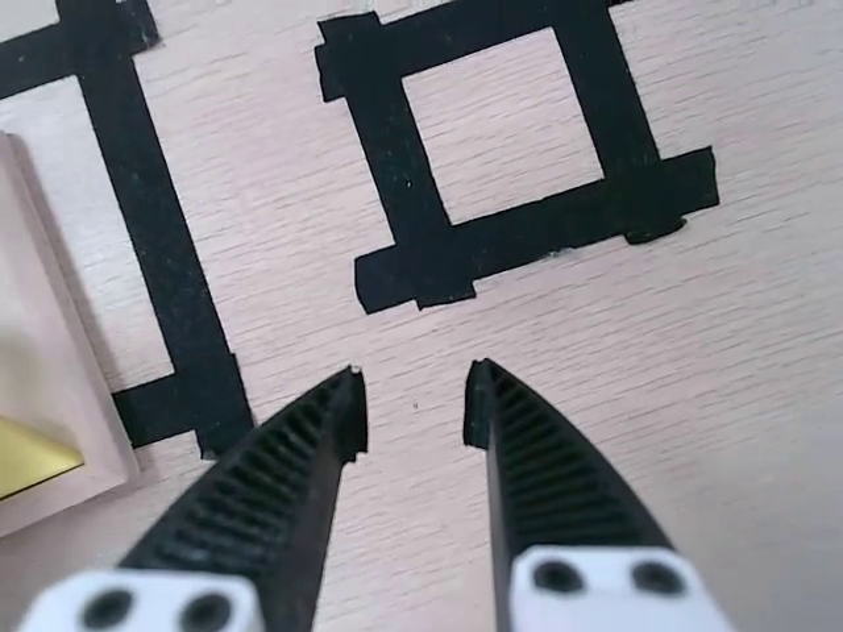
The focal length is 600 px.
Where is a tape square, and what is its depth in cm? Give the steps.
Pixel: (507, 132)
Edges: (426, 152), (577, 102)
Size in the image = √((577 - 426)² + (152 - 102)²) = 159 px
Actual size ≈ 5.0 cm
Distance from the camera = focal length · actual size / size in the image = 600 · 5.0 / 159 = 18.9 cm
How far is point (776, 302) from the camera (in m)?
0.18
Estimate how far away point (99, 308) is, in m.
0.19
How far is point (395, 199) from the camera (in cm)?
18.9
